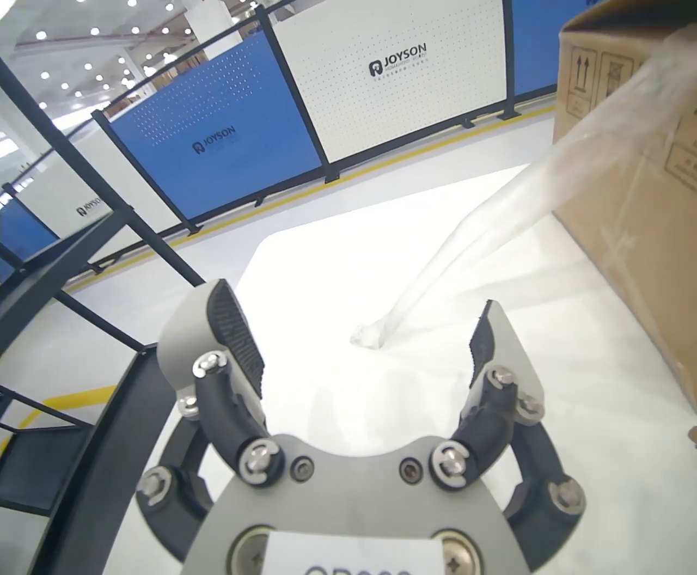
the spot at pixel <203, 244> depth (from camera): 212 cm
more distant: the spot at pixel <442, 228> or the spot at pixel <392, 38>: The spot at pixel <392, 38>
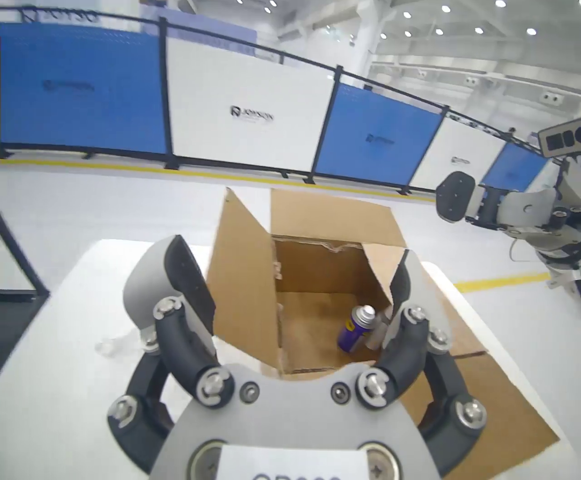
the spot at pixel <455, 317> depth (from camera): 34 cm
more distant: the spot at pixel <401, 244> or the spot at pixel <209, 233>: The spot at pixel <209, 233>
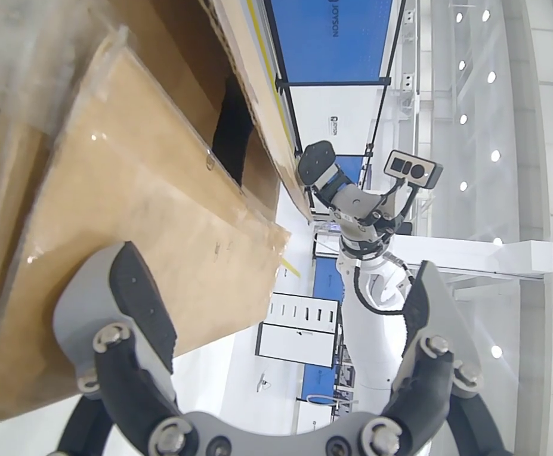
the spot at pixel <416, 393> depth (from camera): 6 cm
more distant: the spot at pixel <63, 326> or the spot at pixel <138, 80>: The spot at pixel <138, 80>
